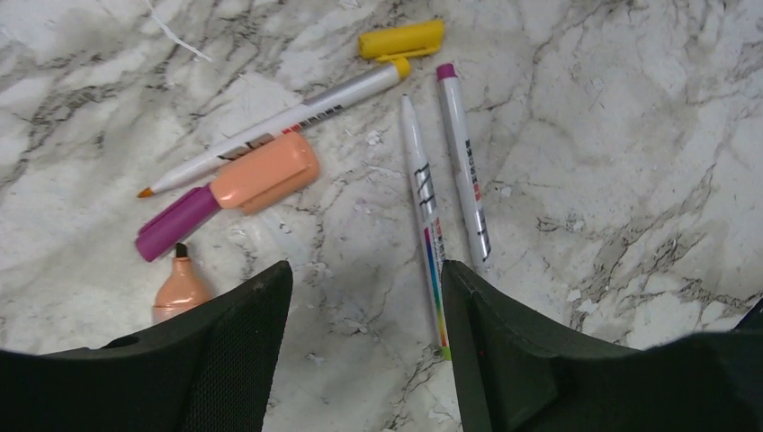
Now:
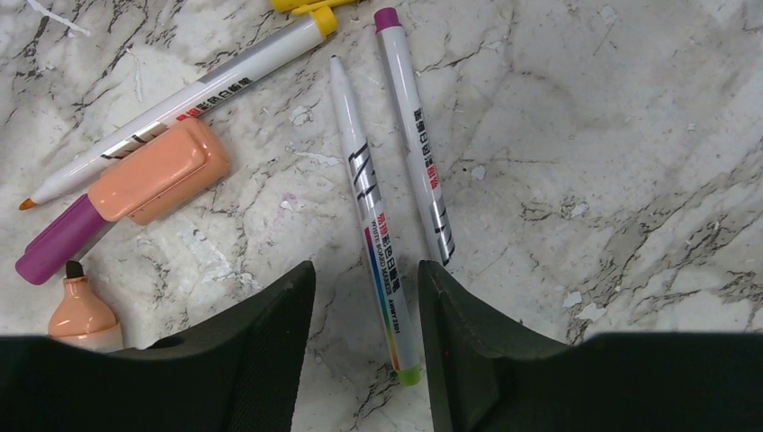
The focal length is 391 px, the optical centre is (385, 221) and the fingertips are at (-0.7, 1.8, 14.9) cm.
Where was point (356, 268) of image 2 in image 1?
[411, 262]
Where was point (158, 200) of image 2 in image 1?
[265, 195]
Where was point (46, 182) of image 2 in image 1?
[165, 175]
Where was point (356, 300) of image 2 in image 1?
[410, 288]
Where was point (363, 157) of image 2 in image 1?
[426, 173]
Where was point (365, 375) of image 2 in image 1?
[413, 354]
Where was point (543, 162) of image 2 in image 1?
[553, 187]
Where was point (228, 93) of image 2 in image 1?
[324, 115]
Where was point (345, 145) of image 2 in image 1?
[411, 163]
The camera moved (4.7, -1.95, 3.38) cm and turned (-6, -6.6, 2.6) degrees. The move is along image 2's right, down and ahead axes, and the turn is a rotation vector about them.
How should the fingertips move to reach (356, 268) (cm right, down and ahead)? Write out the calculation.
Match in image 1: (411, 262)
Lens distortion: small
Corrected for the turn = (411, 262) rotated by (6, 6.6, -2.6) degrees = (457, 219)
Shift in x = 457 - 356 = 101 px
Pixels from centre = 457 - 385 = 72 px
Depth = (focal length · move right - pixels from centre · move ahead) / shift = (391 · 4.7 - 72 · 3.38) / 101 = (1837.7 - 243.36) / 101 = 1594.34 / 101 = 15.8 cm
Right of the camera = (x - centre x) · depth / focal length = (356 - 385) · 15.8 / 391 = -1.2 cm
Down from the camera = (y - centre y) · depth / focal length = (268 - 221) · 15.8 / 391 = 1.9 cm
Offset = (right, down, depth) - fingertips = (-1.2, 1.9, 15.8) - (-0.7, 1.8, 14.9) = (-0.5, 0.1, 0.9) cm
Would closing now pinch that exact spot? maybe
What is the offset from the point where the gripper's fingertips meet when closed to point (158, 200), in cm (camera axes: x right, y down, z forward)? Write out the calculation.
Match in image 1: (265, 195)
Lens distortion: small
Corrected for the turn = (265, 195) rotated by (6, 6.6, -2.6) degrees = (310, 159)
Shift in x = 310 - 158 = 152 px
Pixels from centre = 310 - 385 = -75 px
Depth = (focal length · move right - pixels from centre · move ahead) / shift = (391 · 4.7 - (-75) · 3.38) / 152 = (1837.7 - (-253.5)) / 152 = 2091.2 / 152 = 13.8 cm
Right of the camera = (x - centre x) · depth / focal length = (158 - 385) · 13.8 / 391 = -8.0 cm
Down from the camera = (y - centre y) · depth / focal length = (200 - 221) · 13.8 / 391 = -0.7 cm
Offset = (right, down, depth) - fingertips = (-8.0, -0.7, 13.8) - (-0.7, 1.8, 14.9) = (-7.3, -2.5, -1.1) cm
Would closing now pinch that exact spot? no
